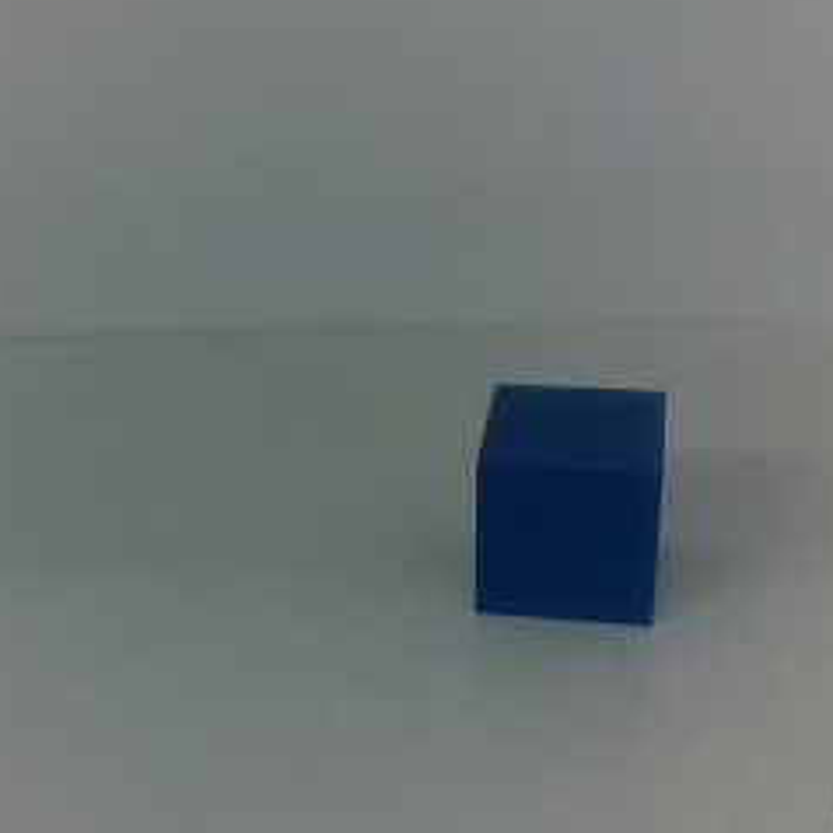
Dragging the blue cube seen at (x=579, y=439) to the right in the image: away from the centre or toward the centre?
away from the centre
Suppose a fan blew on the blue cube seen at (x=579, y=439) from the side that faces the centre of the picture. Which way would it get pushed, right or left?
right
